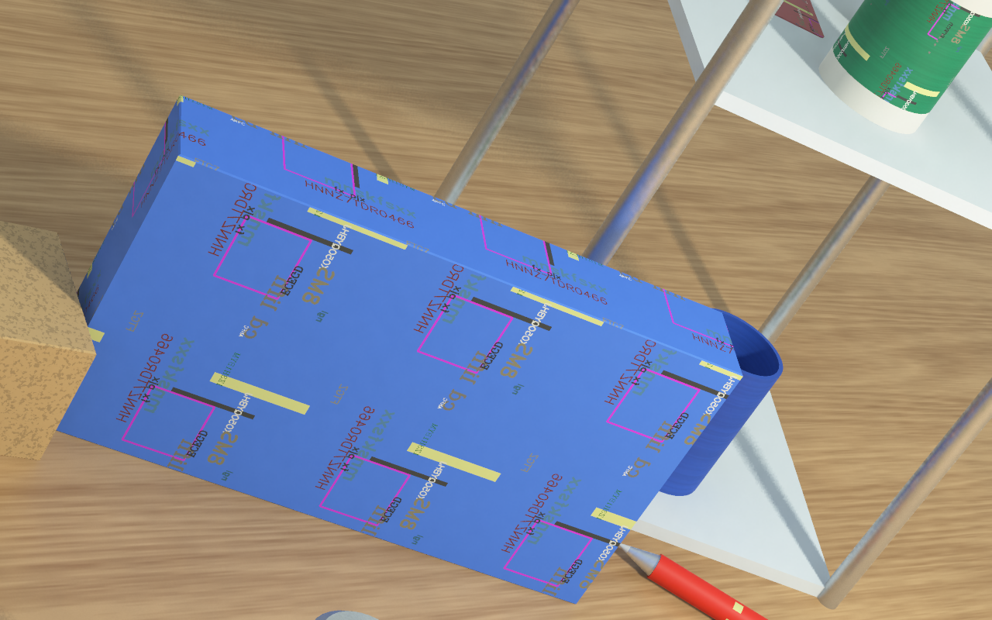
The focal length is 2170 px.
Can you see whether the surface at (934, 361) or the surface at (529, 428) is farther from the camera?
a) the surface at (529, 428)
b) the surface at (934, 361)
b

Estimate the distance from the camera to the surface at (712, 284).
a) 1.68 m
b) 3.06 m
a

Quick one: depth of the box located at (387, 357)?
a) 1.14 m
b) 0.76 m
a

The surface at (115, 122) to the box located at (387, 357), how far?
a) 0.37 m
b) 0.75 m
c) 1.53 m
a

Estimate the camera's range to the surface at (115, 122).
a) 0.93 m
b) 3.31 m
c) 1.42 m
d) 2.17 m
c

